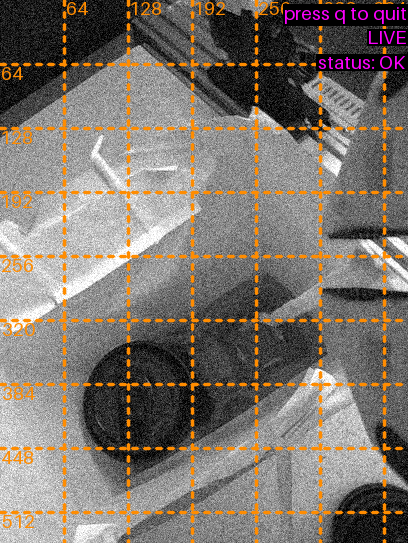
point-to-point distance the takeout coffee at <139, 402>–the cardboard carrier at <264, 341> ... 16.1 centimeters
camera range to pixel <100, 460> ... 28.4 centimeters
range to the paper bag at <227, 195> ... 22.2 centimeters
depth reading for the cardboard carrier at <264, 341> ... 37.5 centimeters
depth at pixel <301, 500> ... 32.9 centimeters
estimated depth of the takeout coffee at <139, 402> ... 26.0 centimeters
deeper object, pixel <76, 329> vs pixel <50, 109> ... pixel <50, 109>
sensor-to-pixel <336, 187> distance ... 7.8 centimeters
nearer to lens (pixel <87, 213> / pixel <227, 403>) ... pixel <87, 213>
